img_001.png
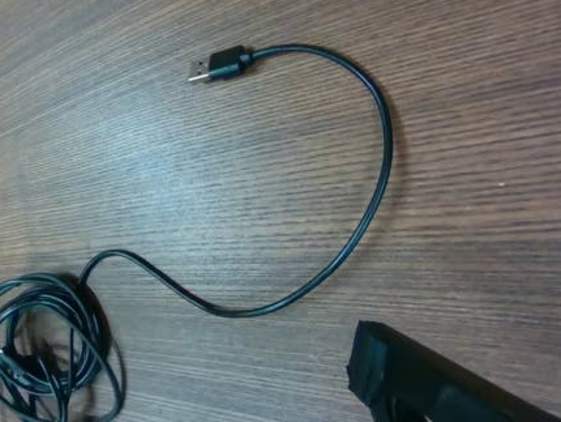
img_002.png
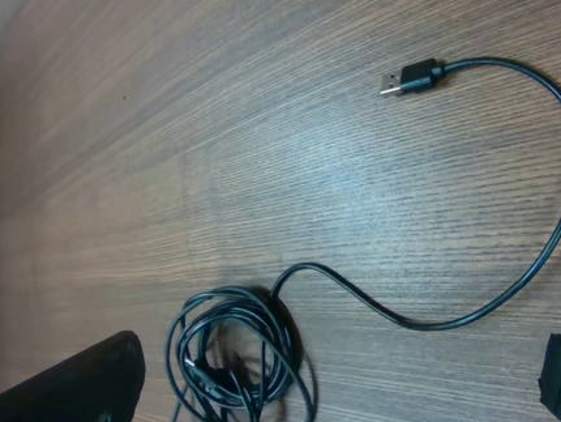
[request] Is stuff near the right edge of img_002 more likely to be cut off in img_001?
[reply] no
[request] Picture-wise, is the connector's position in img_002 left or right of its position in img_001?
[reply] right
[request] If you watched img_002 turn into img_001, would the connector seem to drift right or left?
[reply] left
